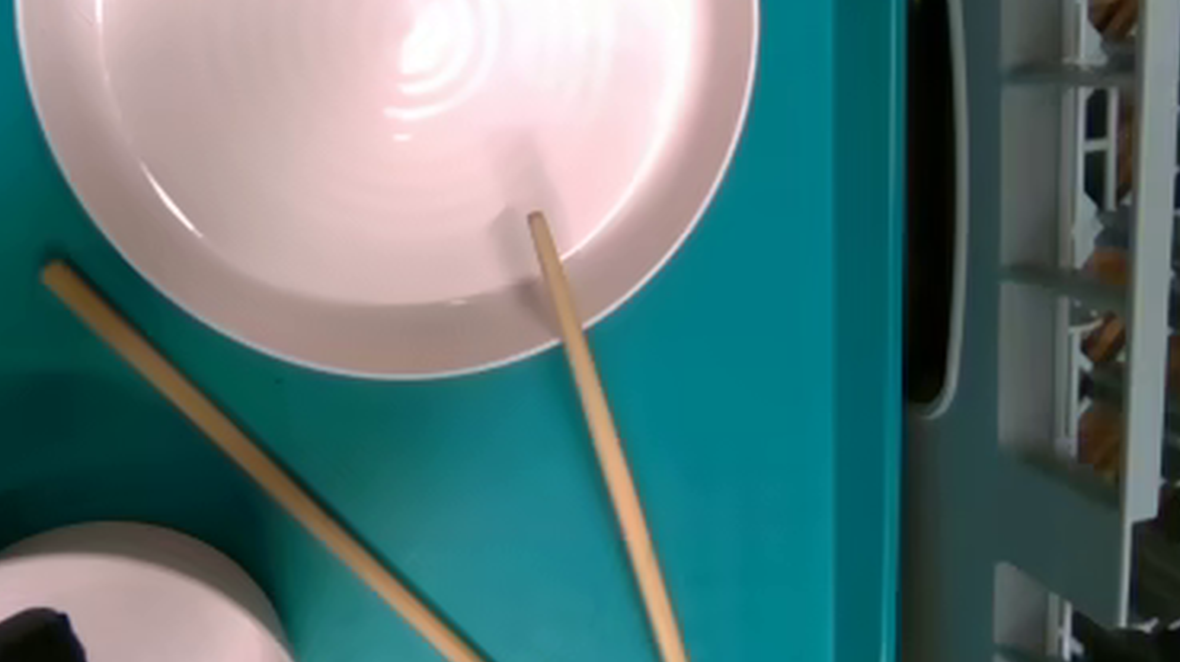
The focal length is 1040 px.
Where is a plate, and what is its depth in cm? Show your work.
Pixel: (391, 27)
Edges: (23, 51), (756, 51)
Size in the image = 756 - 23 = 733 px
Real size ≈ 18.6 cm
Distance from the camera = focal length * real size / size in the image = 1040 * 18.6 / 733 = 26.4 cm
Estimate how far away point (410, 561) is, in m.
0.315
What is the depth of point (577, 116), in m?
0.295
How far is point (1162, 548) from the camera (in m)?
0.326
